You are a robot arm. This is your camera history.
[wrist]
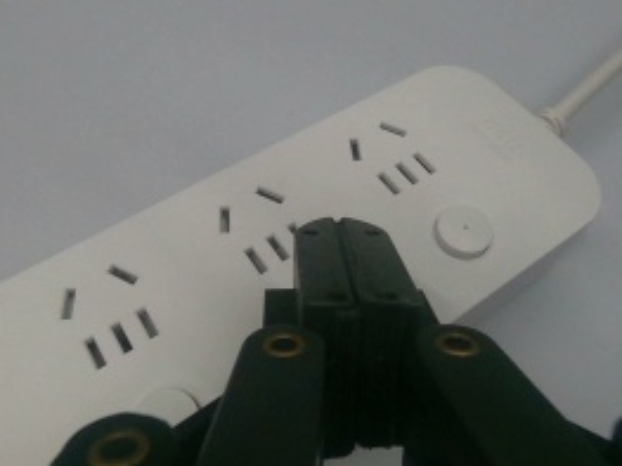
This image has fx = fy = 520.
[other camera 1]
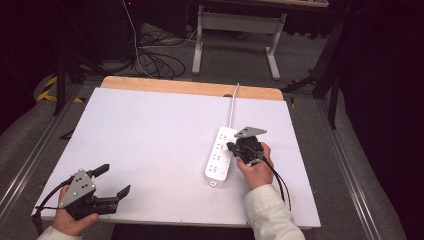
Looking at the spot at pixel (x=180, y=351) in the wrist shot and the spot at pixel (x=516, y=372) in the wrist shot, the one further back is the spot at pixel (x=180, y=351) in the wrist shot.
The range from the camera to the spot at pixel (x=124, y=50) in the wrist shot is 20.1 centimeters.
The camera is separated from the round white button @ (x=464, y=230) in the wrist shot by 13.2 centimeters.
